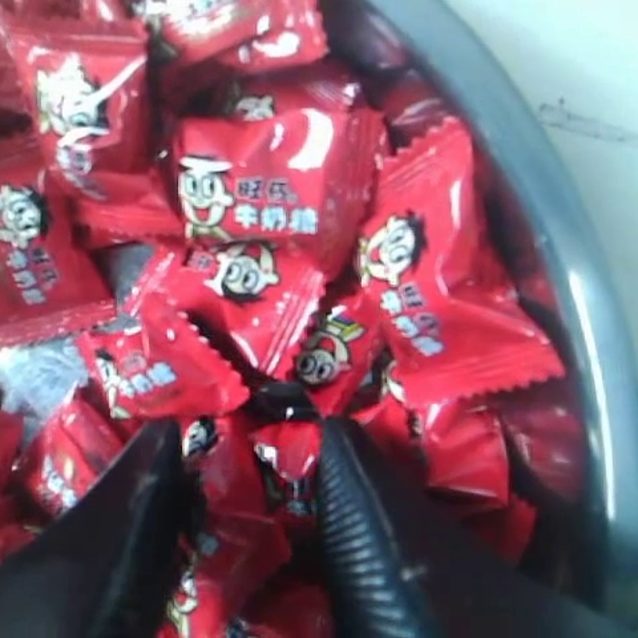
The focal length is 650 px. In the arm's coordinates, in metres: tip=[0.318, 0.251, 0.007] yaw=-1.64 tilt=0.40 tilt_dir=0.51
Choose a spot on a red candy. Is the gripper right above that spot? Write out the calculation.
Red candy: pixel (463, 338)
Where the gripper would land: (252, 465)
Gap right in the image ≈ 0.035 m
Gap up in the image ≈ 0.026 m
Image right, in the arm's axes = (cos(yaw), sin(yaw)) = (cos(-1.64), sin(-1.64)) = (-0.069, -0.998)
Image up, in the arm's axes = (-sin(yaw), cos(yaw)) = (0.998, -0.069)
Move = gap right * image right + gap up * image up = 0.035 * (-0.069, -0.998) + 0.026 * (0.998, -0.069) = (0.024, -0.037) m
New position = tip + move = (0.318, 0.251) + (0.024, -0.037) = (0.342, 0.214) m
Length of the move = sqrt(0.024^2 + (-0.037)^2) = 0.044 m
Lined up (within 0.02 m)? 0.044 >= 0.02, so no
